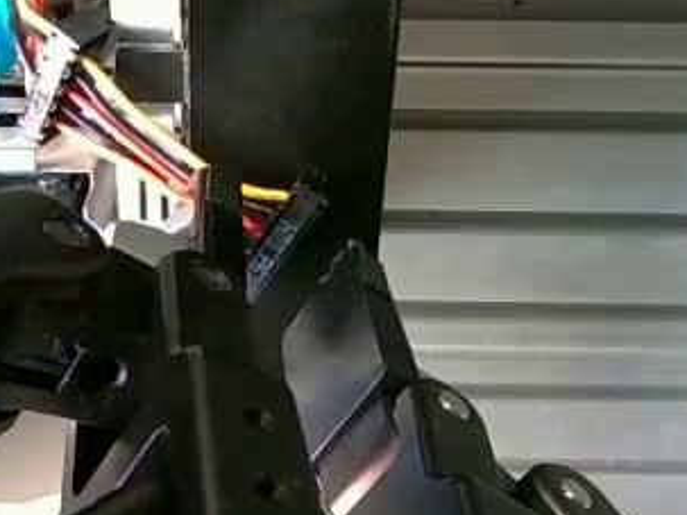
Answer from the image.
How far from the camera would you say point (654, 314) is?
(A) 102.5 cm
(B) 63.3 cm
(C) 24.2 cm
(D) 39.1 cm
D
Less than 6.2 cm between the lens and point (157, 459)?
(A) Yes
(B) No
B
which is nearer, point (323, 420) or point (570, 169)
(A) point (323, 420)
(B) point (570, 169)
A
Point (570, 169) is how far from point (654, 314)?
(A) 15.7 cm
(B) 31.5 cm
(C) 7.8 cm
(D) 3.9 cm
C
